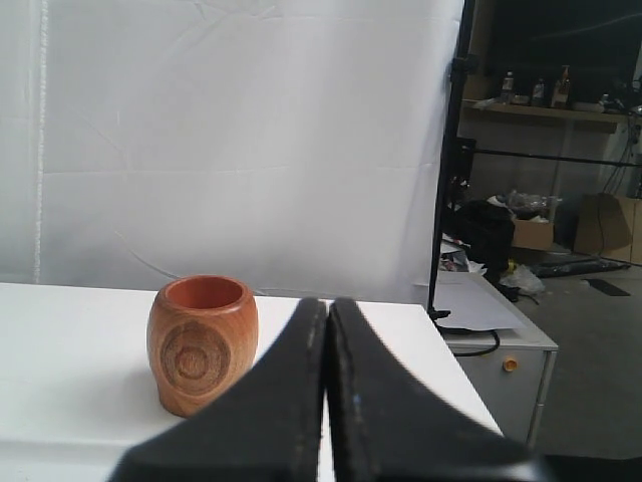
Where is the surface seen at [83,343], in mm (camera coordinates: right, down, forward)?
(-273, 142, 576)

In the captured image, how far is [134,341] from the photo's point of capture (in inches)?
23.24

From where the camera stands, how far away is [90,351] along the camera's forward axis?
56.1 cm

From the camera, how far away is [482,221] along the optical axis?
4.104 metres

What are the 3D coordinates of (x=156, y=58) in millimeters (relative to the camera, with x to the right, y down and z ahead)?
(-236, -234, 720)

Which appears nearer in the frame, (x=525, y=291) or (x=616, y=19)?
(x=525, y=291)

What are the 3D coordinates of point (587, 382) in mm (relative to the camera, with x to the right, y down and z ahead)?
(1209, 729, 2261)

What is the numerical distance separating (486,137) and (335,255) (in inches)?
156.52

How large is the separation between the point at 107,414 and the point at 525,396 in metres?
0.893

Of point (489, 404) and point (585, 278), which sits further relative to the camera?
point (585, 278)

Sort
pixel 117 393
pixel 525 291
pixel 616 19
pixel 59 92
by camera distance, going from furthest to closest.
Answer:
pixel 616 19
pixel 525 291
pixel 59 92
pixel 117 393

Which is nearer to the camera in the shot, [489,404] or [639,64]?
[489,404]

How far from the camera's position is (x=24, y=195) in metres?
0.750

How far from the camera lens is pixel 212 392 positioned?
1.483 ft

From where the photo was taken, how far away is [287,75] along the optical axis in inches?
29.46

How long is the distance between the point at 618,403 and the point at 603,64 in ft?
10.700

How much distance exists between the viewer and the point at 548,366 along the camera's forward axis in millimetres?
1050

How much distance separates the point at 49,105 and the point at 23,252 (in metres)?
0.234

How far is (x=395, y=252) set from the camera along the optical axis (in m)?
0.851

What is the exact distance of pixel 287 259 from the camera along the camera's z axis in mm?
835

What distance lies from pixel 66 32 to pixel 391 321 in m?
0.608

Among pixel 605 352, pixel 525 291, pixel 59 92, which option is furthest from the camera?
pixel 525 291

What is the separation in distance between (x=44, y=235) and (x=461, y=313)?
32.14 inches
